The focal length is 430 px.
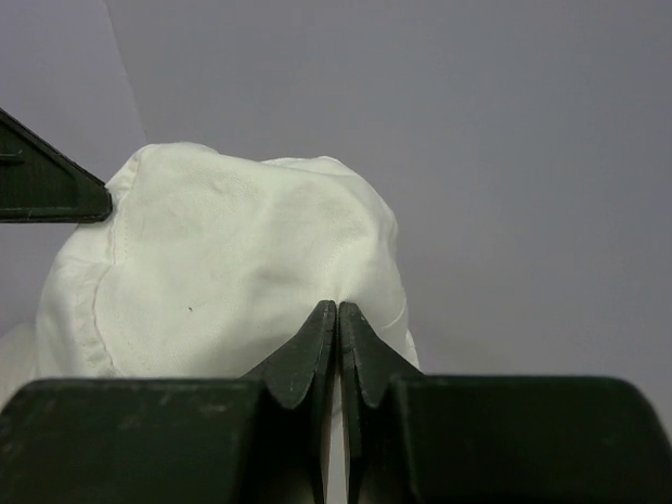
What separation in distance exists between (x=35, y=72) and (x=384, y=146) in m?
0.408

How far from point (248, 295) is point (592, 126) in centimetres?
19.2

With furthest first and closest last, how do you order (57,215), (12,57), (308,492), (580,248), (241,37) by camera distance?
1. (12,57)
2. (241,37)
3. (580,248)
4. (57,215)
5. (308,492)

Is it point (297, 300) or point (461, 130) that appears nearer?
point (297, 300)

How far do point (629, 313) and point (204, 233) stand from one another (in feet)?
0.799

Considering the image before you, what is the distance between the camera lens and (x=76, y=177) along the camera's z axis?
16.7cm

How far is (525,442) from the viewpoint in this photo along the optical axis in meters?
0.030

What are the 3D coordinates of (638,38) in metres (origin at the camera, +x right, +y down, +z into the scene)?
(0.134, -0.095, 0.186)

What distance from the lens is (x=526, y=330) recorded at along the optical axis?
30.6cm

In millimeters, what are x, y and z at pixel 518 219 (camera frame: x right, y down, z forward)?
(115, -21, 268)

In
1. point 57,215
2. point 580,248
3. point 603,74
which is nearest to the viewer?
point 57,215

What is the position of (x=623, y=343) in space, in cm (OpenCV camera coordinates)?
(17.7, 5.6, 25.9)

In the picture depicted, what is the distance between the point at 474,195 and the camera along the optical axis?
28.1 cm

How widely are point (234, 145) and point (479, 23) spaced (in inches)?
11.33

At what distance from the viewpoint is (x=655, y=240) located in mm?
220

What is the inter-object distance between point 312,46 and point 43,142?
21.0cm

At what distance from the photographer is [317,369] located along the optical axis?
87 millimetres

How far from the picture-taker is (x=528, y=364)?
32.1 cm

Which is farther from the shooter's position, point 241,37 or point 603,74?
point 241,37

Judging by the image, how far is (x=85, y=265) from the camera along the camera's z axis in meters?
0.158

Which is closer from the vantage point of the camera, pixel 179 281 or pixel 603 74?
pixel 179 281

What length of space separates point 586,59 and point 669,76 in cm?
3.5

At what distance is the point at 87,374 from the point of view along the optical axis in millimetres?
139
